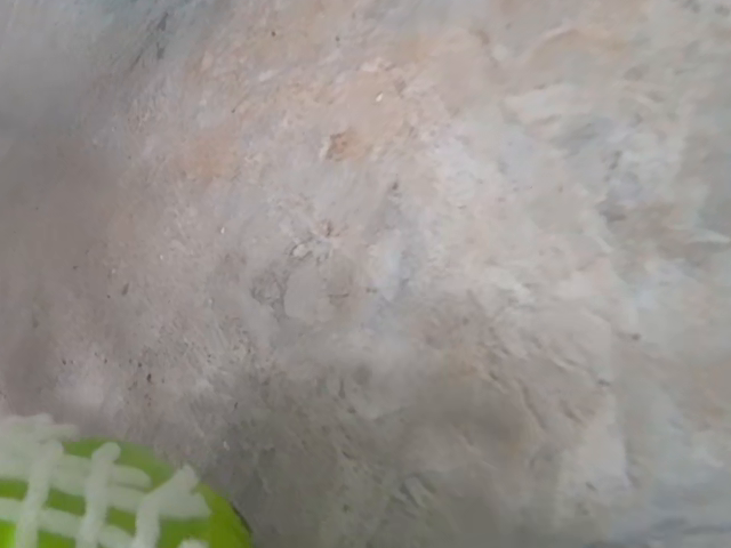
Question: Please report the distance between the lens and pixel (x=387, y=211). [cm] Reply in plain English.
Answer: From the lens, pixel (x=387, y=211) is about 16.2cm away.

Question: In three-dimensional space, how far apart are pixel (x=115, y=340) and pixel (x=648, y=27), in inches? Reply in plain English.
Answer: Between pixel (x=115, y=340) and pixel (x=648, y=27), the distance is 6.1in.

